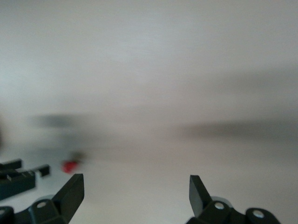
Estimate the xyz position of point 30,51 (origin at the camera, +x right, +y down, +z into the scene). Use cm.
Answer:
(-26.4, -13.4, 39.2)

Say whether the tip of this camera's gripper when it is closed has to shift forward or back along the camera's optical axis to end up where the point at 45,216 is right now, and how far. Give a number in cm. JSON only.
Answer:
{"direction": "back", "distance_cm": 6.9}

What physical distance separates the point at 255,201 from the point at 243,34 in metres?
0.30

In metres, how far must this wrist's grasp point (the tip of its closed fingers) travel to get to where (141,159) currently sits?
0.23

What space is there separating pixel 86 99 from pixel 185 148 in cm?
23.0

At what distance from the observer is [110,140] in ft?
1.30

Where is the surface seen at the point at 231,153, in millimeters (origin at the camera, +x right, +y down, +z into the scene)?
(148, 75, 328)

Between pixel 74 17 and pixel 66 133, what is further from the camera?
pixel 66 133

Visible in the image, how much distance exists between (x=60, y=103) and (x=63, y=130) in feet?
0.22

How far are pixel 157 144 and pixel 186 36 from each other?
207mm

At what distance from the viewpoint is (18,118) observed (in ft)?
1.52

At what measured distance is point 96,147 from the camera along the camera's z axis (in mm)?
414

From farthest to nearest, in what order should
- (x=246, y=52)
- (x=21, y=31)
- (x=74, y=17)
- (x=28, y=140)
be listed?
1. (x=28, y=140)
2. (x=21, y=31)
3. (x=74, y=17)
4. (x=246, y=52)

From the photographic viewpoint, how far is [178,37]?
11.72 inches

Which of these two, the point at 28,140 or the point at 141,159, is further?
the point at 28,140

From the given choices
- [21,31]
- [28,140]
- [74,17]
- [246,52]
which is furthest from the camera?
[28,140]

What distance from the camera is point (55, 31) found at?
360 millimetres

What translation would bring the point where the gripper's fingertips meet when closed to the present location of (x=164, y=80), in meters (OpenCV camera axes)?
(0.036, -0.117, 0.162)

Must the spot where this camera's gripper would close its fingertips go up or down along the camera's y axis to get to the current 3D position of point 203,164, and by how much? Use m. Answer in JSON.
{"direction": "down", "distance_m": 0.041}

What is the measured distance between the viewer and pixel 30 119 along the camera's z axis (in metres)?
0.45

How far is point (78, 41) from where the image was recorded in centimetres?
35.2

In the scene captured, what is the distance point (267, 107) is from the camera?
0.29 meters

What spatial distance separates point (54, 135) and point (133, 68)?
271 mm

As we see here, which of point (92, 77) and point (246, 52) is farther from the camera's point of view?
point (92, 77)

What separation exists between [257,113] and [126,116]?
0.775 feet

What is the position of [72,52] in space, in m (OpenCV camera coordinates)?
(-0.158, -0.122, 0.363)

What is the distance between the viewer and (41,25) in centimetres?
36.6
